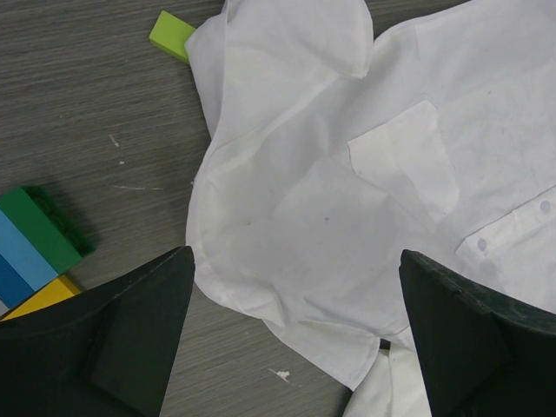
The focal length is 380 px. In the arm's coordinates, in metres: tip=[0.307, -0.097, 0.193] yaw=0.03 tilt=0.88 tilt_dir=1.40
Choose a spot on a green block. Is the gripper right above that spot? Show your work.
Green block: at (170, 34)
Going straight down, the gripper lands at: (251, 230)
Error right in the picture ≈ -0.061 m
Error up in the picture ≈ 0.152 m
Picture right, in the arm's axes = (cos(yaw), sin(yaw)) = (cos(0.03), sin(0.03)) = (1.000, 0.030)
Picture up, in the arm's axes = (-sin(yaw), cos(yaw)) = (-0.030, 1.000)
Move = error right × picture right + error up × picture up = -0.061 × (1.000, 0.030) + 0.152 × (-0.030, 1.000) = (-0.066, 0.150) m
Target = tip + move = (0.307, -0.097) + (-0.066, 0.150) = (0.241, 0.053) m
Length of the move = √((-0.066)² + 0.150²) = 0.164 m
Lined up (within 0.02 m)? 0.164 ≥ 0.02, so no
